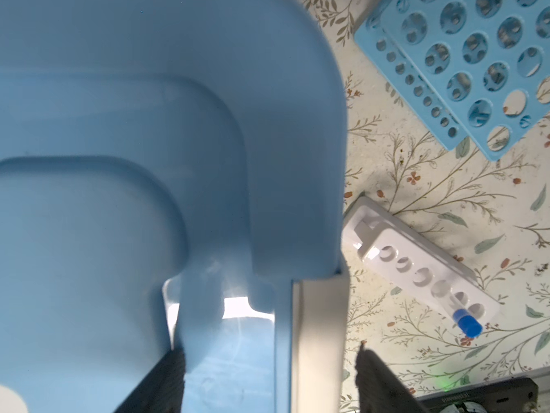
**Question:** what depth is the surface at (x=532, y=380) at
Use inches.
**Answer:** 13.8 in.

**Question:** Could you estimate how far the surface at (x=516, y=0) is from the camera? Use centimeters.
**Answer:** 17.0 cm.

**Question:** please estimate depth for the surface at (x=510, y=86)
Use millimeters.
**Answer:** 185 mm.

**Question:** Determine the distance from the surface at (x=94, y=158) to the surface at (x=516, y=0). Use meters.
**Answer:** 0.241 m.

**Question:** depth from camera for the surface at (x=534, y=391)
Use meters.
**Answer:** 0.336 m.

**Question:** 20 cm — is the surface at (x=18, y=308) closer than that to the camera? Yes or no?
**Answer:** Yes.

